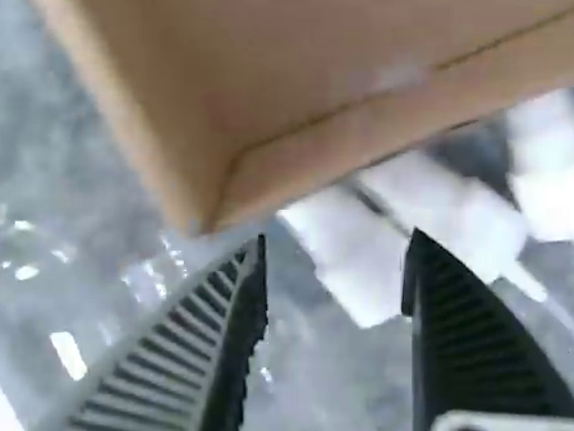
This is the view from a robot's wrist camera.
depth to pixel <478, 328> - 9.8 cm
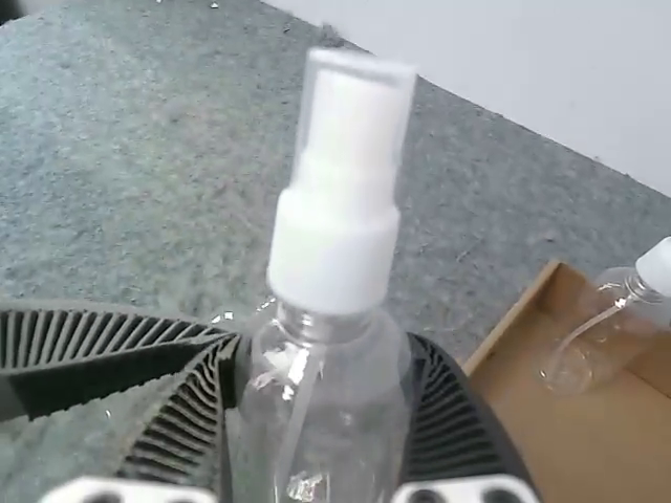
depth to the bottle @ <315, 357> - 10.6 cm
